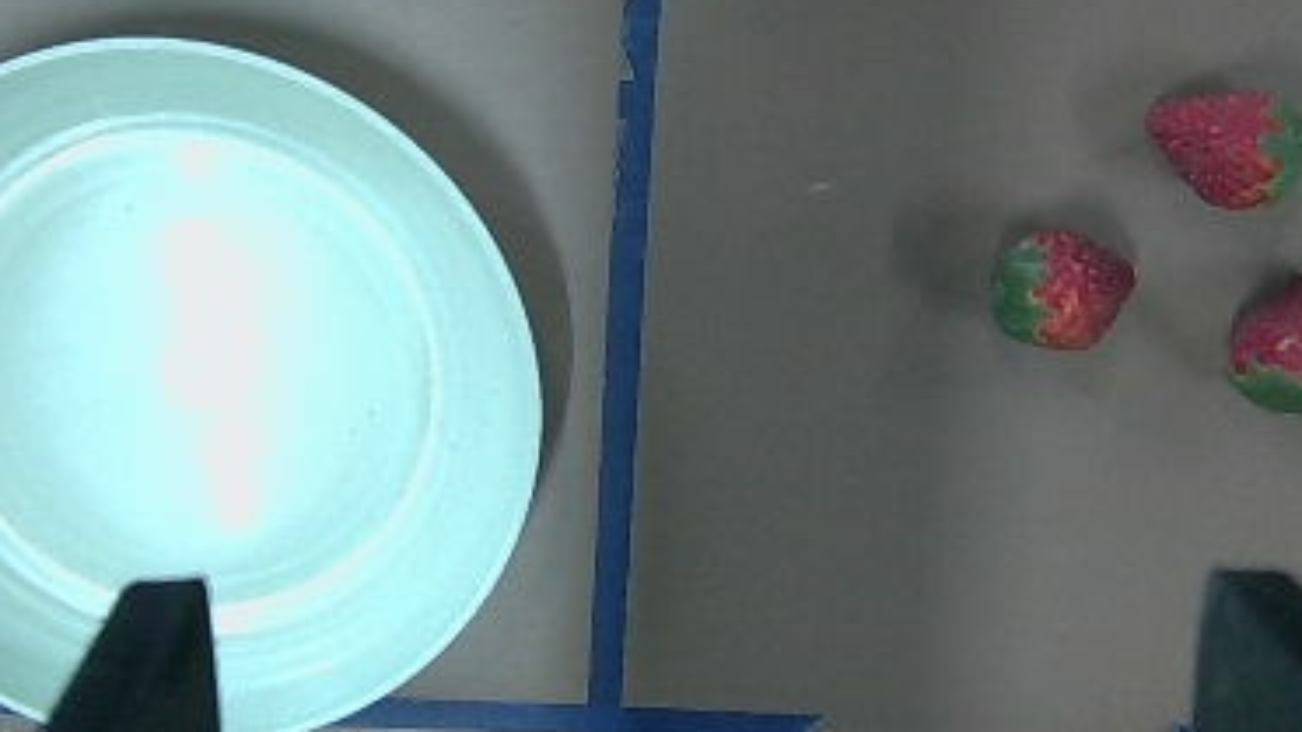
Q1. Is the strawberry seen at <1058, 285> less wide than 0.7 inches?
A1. no

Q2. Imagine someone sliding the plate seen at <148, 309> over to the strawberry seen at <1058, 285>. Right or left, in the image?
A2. right

